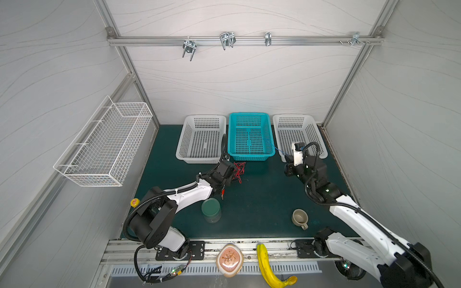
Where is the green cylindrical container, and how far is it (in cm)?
(211, 211), 75.2 cm
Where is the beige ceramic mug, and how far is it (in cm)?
(300, 217), 84.1 cm
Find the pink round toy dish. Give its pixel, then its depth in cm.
(230, 260), 70.4 cm
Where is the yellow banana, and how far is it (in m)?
(263, 261), 0.679 m
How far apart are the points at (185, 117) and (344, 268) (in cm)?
111.7
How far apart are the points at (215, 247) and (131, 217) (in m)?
0.450
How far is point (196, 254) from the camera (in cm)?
74.1
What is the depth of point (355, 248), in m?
0.558
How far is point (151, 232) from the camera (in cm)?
43.0
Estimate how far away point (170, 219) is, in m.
0.448
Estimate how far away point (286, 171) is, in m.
0.716
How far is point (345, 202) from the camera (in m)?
0.532
